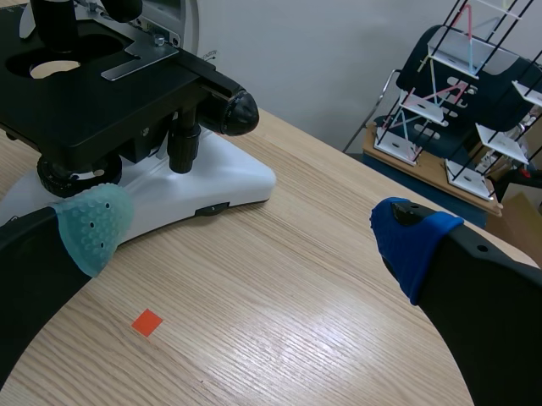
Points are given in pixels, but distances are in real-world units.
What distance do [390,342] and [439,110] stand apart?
38.46 inches

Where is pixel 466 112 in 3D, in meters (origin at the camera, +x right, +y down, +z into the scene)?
(0.711, -0.335, 1.230)

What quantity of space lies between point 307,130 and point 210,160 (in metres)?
1.269

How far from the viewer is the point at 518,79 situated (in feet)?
3.429

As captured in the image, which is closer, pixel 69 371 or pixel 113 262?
pixel 69 371

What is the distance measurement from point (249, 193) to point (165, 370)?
0.670 feet

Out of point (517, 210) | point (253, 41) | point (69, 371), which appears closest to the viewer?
point (69, 371)

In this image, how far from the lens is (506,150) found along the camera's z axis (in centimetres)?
103.1

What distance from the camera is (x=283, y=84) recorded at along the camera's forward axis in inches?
54.21

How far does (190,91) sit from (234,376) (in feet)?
0.787

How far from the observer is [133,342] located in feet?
0.927

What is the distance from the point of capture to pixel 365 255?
43.0 cm

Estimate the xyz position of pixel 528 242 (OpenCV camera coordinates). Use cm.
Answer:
(111.3, 18.2, 144.6)

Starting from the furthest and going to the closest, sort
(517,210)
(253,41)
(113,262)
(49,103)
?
(517,210)
(253,41)
(113,262)
(49,103)

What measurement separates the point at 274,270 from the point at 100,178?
200 mm

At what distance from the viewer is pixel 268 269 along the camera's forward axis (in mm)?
371

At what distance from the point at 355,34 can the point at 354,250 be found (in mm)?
1106

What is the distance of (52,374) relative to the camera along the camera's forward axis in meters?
0.252

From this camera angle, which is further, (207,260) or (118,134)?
(207,260)

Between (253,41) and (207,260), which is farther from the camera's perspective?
(253,41)

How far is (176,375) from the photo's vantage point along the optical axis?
0.276 metres

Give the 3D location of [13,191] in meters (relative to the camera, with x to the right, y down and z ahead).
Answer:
(-0.223, -0.008, 0.276)

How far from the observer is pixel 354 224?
0.461 metres
